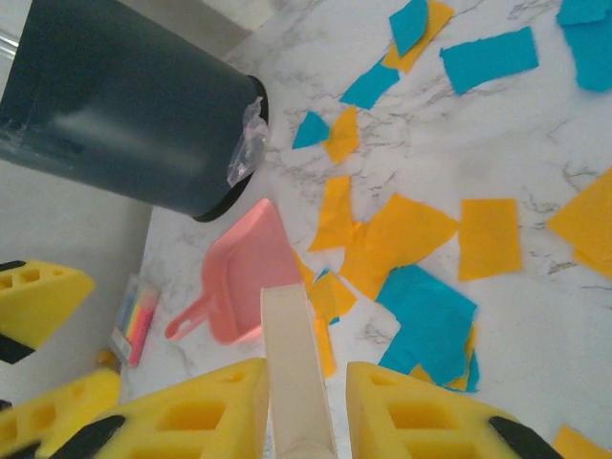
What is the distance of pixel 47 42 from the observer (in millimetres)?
341

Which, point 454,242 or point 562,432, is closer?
point 562,432

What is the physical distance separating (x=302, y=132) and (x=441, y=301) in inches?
10.13

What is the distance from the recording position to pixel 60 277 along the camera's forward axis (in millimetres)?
216

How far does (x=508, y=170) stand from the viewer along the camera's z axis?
0.26 metres

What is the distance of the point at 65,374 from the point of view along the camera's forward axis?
0.69 meters

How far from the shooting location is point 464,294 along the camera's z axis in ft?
0.85

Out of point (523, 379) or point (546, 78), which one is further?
point (546, 78)

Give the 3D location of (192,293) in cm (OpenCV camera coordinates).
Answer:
(-16.4, 8.8, 54.6)

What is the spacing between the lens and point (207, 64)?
18.28 inches

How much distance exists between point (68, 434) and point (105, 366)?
25.81 inches

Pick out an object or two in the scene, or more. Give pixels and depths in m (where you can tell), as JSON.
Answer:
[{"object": "pink dustpan", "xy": [245, 277], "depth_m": 0.455}, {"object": "dark bin", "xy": [115, 104], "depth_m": 0.388}, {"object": "brush", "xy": [292, 349]}]

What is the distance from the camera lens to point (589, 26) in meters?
0.24

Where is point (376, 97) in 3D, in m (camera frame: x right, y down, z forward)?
(0.068, -0.131, 0.364)

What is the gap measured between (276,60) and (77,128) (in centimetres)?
27.3

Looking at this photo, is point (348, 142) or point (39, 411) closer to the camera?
point (39, 411)

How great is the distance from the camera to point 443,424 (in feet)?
0.23

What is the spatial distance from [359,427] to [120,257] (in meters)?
0.80
